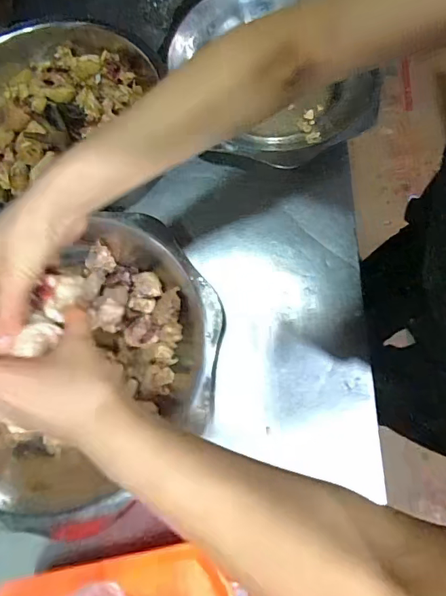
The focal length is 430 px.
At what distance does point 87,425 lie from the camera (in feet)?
1.106

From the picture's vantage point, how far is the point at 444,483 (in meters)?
1.404

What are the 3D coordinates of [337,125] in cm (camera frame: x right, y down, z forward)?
(18.9, -28.4, 63.3)

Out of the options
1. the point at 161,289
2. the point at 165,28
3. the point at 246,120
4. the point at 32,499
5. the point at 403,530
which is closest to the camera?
the point at 403,530

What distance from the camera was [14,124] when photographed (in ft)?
2.033

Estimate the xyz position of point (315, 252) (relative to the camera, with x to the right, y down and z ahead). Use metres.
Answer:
(0.143, -0.076, 0.634)

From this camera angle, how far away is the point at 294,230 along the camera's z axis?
634 millimetres

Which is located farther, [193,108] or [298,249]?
[298,249]

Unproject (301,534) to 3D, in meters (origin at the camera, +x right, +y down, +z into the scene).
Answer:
(0.050, 0.129, 0.289)

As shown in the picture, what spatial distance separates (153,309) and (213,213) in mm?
169

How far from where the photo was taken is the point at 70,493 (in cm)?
56.0

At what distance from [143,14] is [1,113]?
292 millimetres

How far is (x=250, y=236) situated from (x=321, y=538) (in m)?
0.425

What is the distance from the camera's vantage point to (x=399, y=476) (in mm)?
1505

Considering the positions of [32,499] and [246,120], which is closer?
[246,120]

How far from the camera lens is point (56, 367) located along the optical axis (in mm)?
349

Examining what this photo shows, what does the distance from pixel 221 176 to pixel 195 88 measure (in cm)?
34.9

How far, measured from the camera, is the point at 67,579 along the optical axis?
476mm

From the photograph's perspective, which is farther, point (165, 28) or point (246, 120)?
point (165, 28)

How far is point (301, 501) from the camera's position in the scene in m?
0.306

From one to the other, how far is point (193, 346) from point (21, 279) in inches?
12.13

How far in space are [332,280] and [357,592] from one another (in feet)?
1.379

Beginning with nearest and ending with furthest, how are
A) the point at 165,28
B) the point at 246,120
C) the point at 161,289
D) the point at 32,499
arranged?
the point at 246,120, the point at 32,499, the point at 161,289, the point at 165,28
